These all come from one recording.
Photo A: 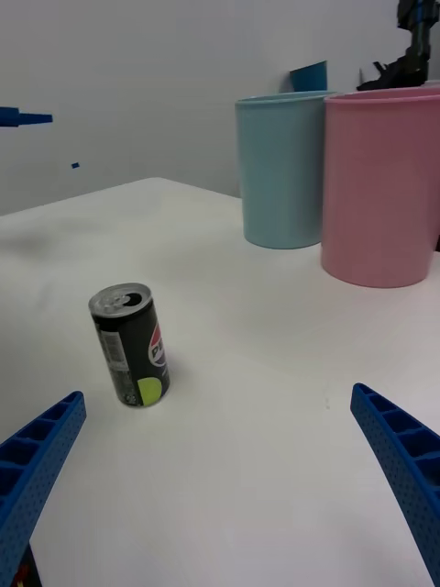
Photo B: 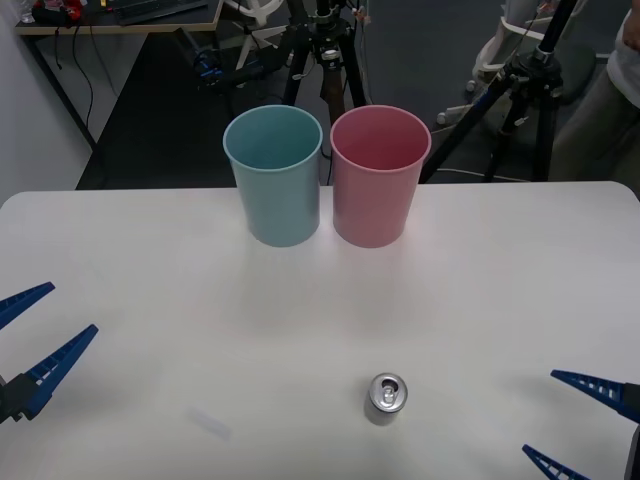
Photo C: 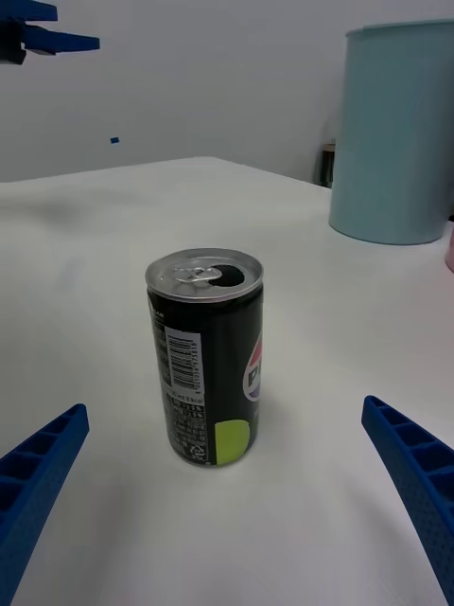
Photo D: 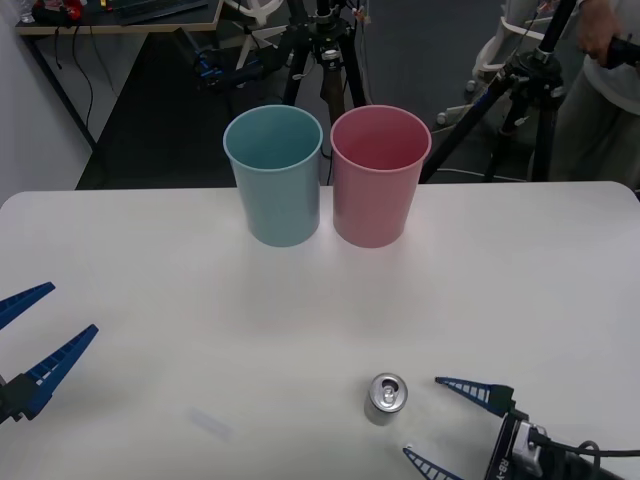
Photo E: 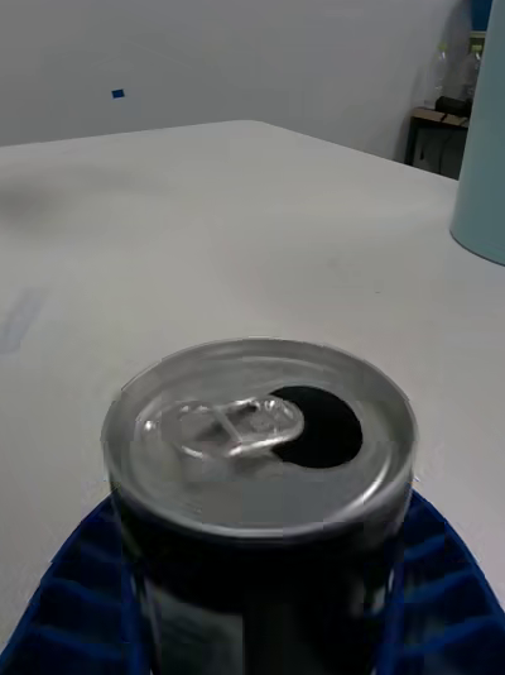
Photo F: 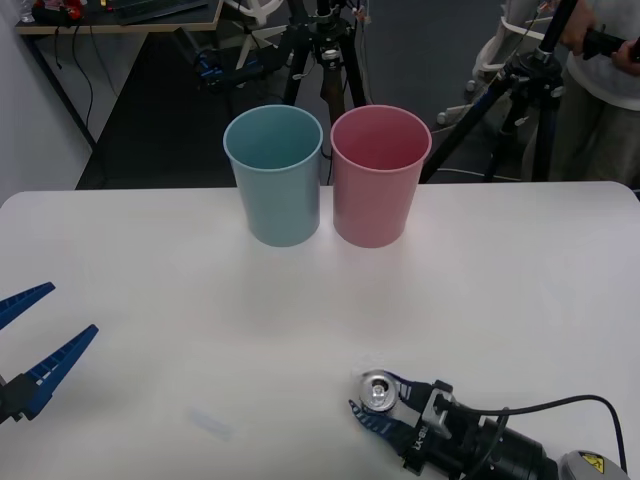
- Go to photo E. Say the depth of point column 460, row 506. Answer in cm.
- 19 cm
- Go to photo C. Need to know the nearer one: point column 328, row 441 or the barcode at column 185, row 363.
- the barcode at column 185, row 363
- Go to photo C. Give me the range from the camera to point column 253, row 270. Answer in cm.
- 17 cm
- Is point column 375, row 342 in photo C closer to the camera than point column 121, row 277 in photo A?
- yes
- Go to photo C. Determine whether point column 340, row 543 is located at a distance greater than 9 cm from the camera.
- yes
